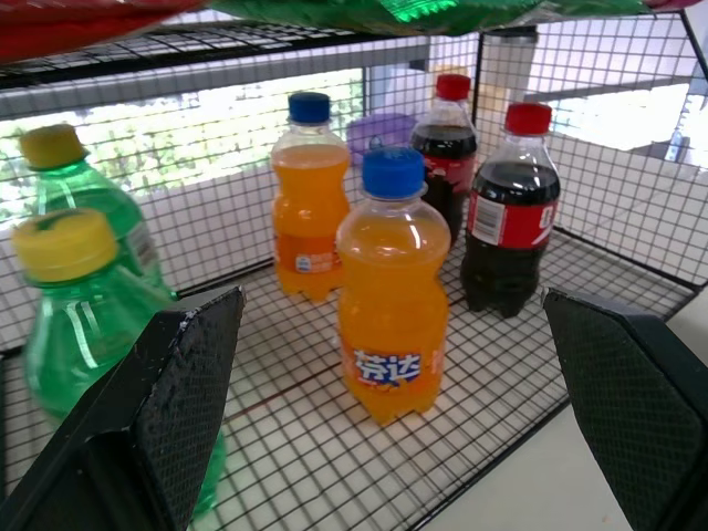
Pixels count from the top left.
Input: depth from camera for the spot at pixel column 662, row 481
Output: About 64 millimeters.
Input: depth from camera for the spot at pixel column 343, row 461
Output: About 242 millimeters.
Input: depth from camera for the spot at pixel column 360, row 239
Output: About 212 millimeters.
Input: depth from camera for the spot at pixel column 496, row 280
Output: About 314 millimeters.
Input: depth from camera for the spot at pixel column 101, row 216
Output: About 163 millimeters.
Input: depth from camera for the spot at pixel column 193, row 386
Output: About 72 millimeters.
